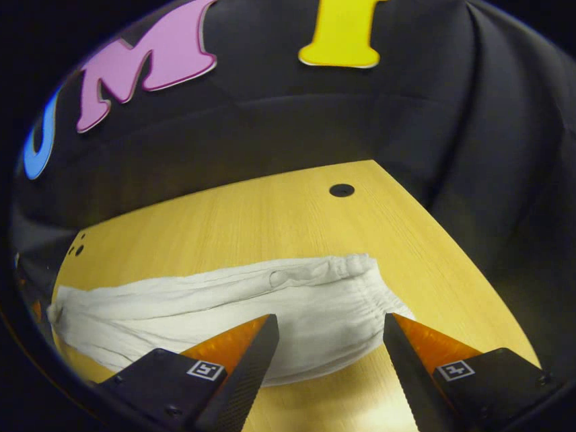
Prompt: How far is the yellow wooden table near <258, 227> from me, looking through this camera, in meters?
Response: 0.367

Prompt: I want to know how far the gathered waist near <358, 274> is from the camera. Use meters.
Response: 0.240

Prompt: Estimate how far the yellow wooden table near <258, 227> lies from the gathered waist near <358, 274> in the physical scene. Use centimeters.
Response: 19.5

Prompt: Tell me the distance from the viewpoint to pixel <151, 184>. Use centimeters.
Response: 47.6

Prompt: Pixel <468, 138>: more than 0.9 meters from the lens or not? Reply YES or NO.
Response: NO

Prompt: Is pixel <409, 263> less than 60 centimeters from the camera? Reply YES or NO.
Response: YES

